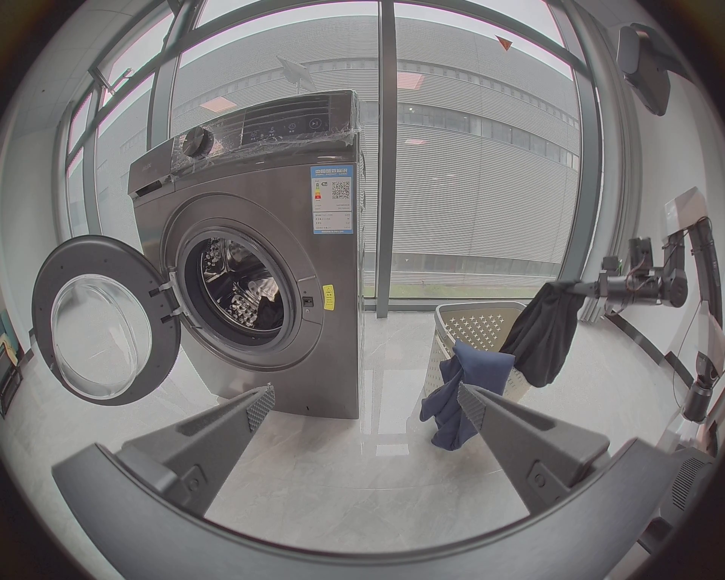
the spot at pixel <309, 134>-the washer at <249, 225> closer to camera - The spot at pixel <309, 134>.
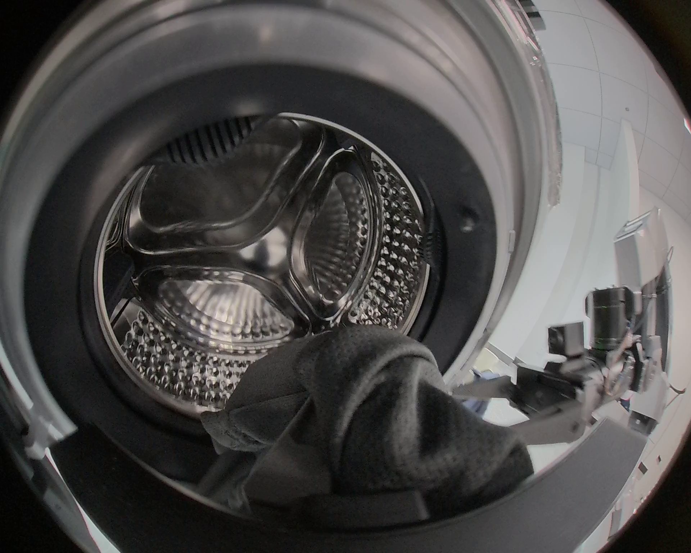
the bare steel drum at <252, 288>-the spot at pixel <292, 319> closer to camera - The bare steel drum at <252, 288>.
